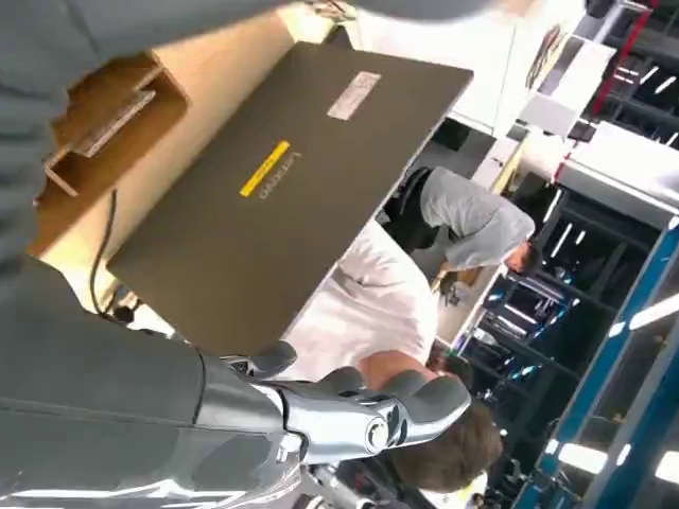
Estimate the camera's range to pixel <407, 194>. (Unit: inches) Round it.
98 in
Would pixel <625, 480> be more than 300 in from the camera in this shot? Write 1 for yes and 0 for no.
0
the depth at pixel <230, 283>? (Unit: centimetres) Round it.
42 cm
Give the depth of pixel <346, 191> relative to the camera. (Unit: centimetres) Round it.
42 cm
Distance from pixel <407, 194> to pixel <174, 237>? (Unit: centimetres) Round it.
210 cm
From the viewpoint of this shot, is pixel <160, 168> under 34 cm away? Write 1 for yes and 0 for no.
0
